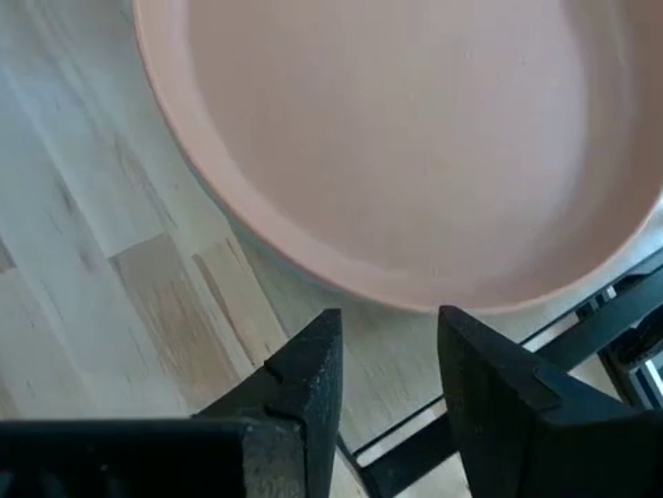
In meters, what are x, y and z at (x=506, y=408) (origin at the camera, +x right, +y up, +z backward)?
(0.027, -0.025, -0.068)

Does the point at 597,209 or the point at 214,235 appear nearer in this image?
the point at 597,209

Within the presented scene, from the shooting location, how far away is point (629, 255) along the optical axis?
18.3 centimetres

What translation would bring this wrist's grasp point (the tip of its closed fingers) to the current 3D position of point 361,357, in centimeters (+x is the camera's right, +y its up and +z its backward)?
(-0.5, -1.8, -4.5)

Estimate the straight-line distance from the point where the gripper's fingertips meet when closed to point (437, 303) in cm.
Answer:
2.9

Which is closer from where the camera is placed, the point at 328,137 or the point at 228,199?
the point at 228,199

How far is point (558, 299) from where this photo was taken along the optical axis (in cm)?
17.1

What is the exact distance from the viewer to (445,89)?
0.539 feet

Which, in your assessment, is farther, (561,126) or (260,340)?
(260,340)

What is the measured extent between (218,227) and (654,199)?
0.235 meters

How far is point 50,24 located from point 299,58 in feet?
0.737

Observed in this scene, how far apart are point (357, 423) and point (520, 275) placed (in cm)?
7.4

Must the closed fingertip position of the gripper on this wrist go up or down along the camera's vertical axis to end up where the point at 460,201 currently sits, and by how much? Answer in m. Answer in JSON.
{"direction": "up", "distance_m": 0.035}

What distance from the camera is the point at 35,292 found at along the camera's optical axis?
0.266m

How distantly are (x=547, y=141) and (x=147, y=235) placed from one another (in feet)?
0.758

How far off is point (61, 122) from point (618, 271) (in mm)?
314

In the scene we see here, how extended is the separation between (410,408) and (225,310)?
0.165 metres

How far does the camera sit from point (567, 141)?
0.553 ft

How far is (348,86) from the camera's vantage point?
0.511 feet

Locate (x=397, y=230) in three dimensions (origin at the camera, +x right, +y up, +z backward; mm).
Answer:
(22, 6, -148)

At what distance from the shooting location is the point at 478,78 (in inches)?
6.61

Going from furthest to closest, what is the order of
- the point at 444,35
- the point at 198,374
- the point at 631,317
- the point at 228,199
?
the point at 198,374 > the point at 444,35 > the point at 631,317 > the point at 228,199

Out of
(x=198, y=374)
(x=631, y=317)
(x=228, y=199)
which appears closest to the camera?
(x=228, y=199)

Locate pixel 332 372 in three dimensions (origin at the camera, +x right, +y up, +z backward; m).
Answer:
(0.000, -0.022, -0.080)

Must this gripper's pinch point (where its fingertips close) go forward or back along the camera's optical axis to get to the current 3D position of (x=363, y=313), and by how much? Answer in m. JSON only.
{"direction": "forward", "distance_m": 0.047}

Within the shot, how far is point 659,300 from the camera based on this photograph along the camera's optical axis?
144mm

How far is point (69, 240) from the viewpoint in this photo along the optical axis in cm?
27.4
